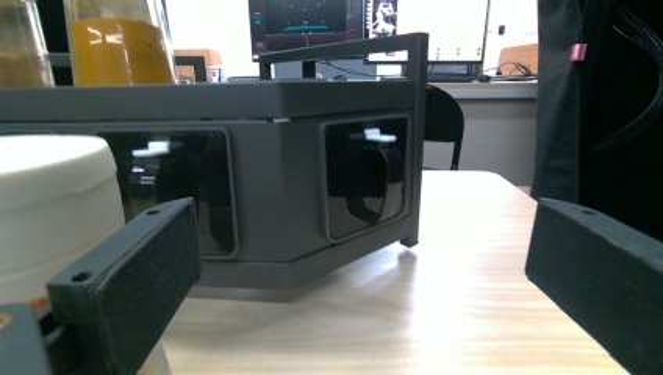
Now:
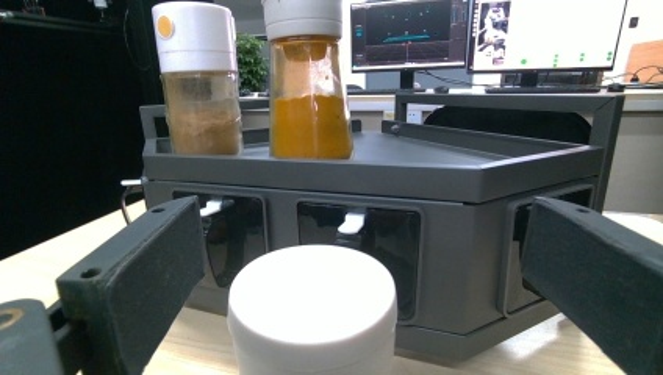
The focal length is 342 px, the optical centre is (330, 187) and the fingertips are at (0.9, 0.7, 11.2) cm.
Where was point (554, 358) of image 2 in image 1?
[388, 282]
